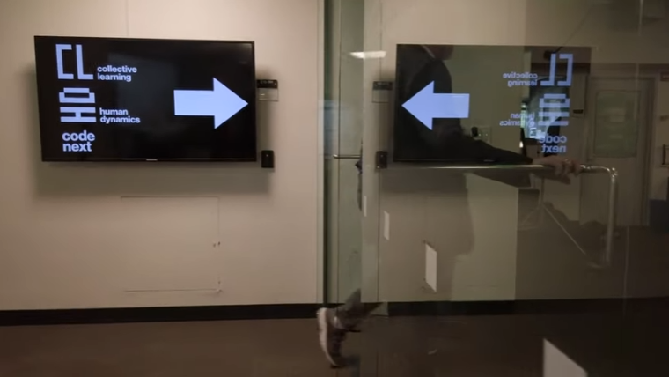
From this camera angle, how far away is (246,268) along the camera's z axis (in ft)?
11.1

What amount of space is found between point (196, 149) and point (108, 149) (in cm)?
52

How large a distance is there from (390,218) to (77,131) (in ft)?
6.49

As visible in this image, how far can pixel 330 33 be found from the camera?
315 centimetres

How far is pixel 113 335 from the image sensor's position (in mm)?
3133

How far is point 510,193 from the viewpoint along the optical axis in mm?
3283

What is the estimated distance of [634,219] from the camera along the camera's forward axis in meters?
3.19

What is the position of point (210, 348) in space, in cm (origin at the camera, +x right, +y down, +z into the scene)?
(-71, 92, 296)

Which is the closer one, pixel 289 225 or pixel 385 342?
pixel 385 342

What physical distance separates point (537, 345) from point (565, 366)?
1246mm

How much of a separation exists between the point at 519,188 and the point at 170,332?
7.78ft

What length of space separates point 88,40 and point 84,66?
150 mm

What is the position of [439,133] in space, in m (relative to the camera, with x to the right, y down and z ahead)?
(0.64, -0.34, 3.14)

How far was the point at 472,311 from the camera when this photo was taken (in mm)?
3312

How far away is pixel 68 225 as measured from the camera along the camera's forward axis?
10.6 feet

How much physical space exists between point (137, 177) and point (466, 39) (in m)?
2.23

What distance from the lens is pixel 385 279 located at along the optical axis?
3246 millimetres

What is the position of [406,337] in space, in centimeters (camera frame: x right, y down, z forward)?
(42, 88, 301)

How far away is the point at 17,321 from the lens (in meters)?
3.27
